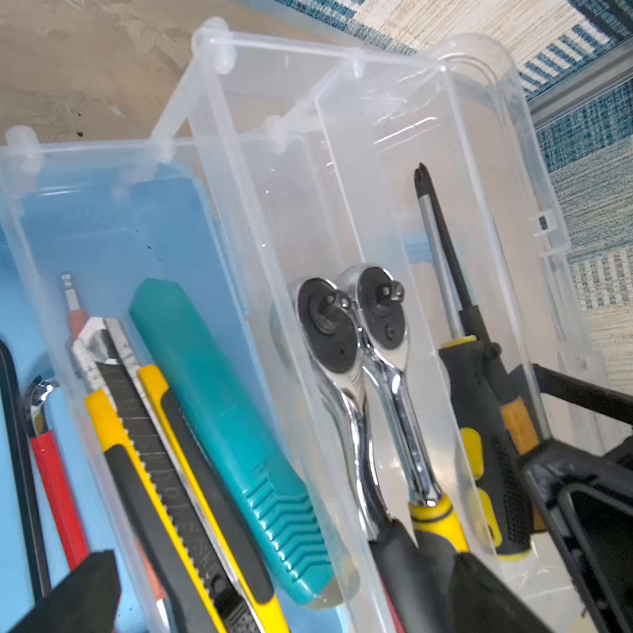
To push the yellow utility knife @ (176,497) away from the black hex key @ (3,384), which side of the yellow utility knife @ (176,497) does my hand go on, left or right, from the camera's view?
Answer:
Left
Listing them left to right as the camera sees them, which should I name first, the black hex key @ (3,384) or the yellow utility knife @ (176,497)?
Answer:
The black hex key
